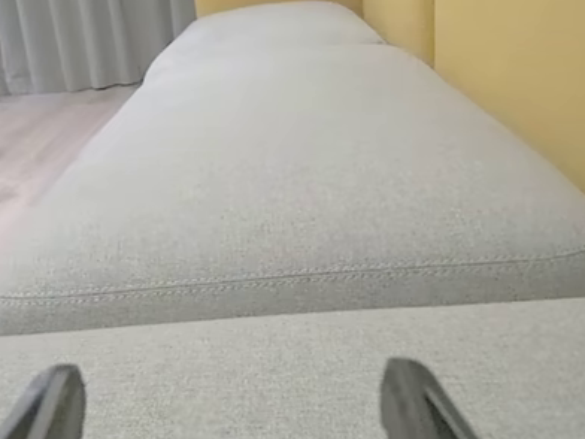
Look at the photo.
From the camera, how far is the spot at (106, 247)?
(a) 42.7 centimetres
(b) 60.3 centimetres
(b) 60.3 centimetres
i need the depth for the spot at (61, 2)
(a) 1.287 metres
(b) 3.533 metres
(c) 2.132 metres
(b) 3.533 metres
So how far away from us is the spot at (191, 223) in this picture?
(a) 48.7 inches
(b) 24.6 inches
(b) 24.6 inches
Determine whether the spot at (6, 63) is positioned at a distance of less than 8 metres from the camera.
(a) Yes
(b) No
(a) Yes
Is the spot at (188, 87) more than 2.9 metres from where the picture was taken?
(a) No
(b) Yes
(a) No
